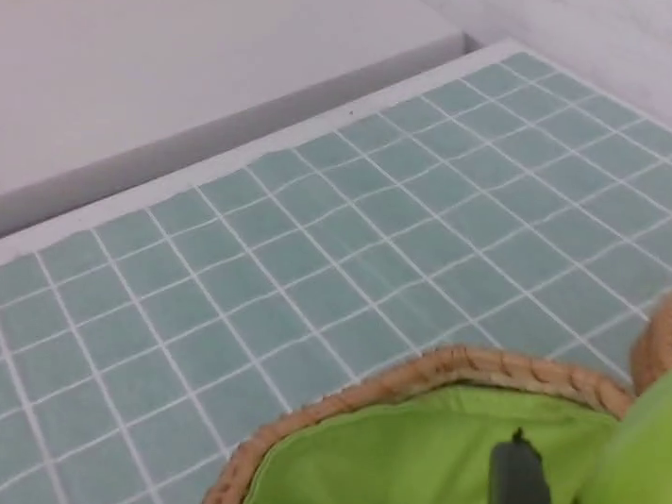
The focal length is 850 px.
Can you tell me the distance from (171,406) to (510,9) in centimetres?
51.7

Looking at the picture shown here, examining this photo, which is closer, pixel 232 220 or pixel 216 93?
pixel 232 220

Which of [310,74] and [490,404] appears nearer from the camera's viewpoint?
[490,404]

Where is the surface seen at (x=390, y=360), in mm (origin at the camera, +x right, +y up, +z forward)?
(32, -64, 499)

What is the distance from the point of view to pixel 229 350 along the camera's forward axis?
0.526m

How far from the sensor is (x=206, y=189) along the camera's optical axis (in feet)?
2.216

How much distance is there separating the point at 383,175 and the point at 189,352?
0.216m

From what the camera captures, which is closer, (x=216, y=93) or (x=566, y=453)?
(x=566, y=453)

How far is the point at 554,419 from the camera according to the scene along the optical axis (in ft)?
0.960

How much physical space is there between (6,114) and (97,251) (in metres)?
0.257

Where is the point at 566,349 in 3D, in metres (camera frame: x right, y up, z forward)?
(0.131, -0.056, 0.480)

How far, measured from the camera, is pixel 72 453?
0.478m

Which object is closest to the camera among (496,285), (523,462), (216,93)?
(523,462)

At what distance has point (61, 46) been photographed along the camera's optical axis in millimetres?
925

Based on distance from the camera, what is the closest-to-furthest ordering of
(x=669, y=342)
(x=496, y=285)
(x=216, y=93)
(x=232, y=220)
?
1. (x=669, y=342)
2. (x=496, y=285)
3. (x=232, y=220)
4. (x=216, y=93)

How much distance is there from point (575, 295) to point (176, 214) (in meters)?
0.302

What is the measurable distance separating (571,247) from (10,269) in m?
0.395

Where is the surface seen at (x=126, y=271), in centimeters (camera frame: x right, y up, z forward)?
(-14.7, -1.4, 60.7)

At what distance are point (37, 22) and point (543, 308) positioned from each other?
71.9cm

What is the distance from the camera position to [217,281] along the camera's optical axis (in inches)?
22.92

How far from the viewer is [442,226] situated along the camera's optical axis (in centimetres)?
59.5

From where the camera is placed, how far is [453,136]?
68.6 cm

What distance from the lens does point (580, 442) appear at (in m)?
0.276
